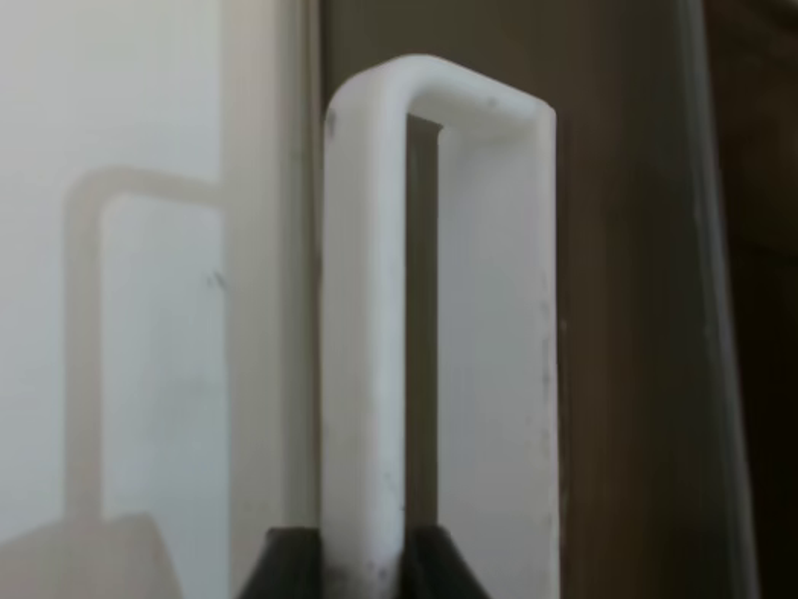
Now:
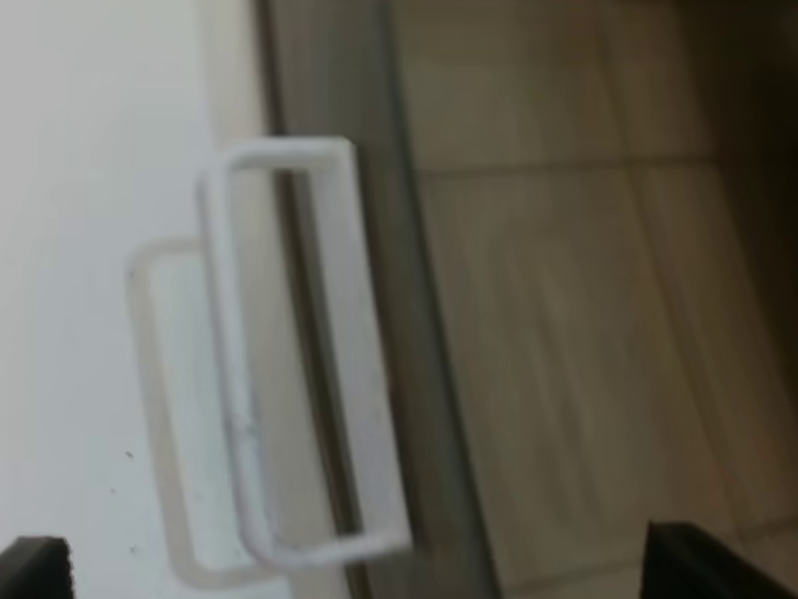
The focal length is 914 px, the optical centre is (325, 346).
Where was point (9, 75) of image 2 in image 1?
out of view
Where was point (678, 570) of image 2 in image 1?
on the gripper
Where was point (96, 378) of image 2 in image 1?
out of view
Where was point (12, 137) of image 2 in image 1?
out of view
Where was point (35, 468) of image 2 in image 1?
out of view
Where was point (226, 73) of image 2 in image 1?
out of view
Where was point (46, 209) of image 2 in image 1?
out of view
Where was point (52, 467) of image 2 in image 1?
out of view
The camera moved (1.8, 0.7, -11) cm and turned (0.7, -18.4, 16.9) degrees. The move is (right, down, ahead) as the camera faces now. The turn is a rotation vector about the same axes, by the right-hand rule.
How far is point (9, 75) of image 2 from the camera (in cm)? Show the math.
In image 1: out of view, so can't triangulate
Depth ≈ 26.1 cm
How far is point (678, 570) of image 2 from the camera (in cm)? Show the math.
In image 1: it moves with the camera, so can't triangulate
Depth ≈ 10.6 cm
